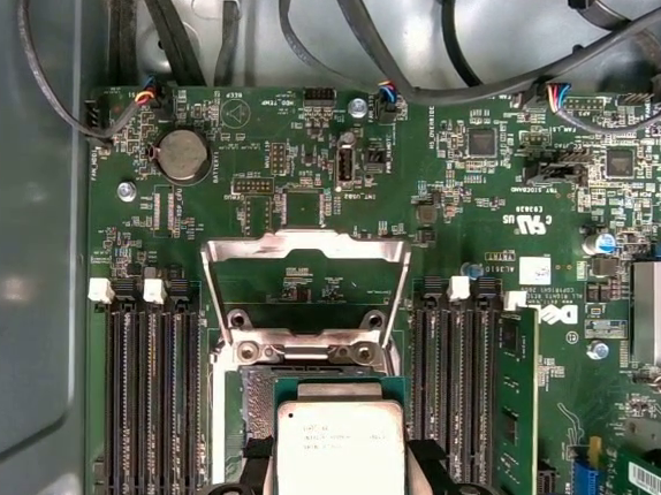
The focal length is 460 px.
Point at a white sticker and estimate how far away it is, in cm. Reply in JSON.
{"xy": [536, 268], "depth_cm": 18.7}
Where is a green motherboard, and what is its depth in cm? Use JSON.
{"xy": [502, 197], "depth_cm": 18.8}
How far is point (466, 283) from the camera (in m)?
0.17
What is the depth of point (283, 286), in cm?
18.7
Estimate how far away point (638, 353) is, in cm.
18.3
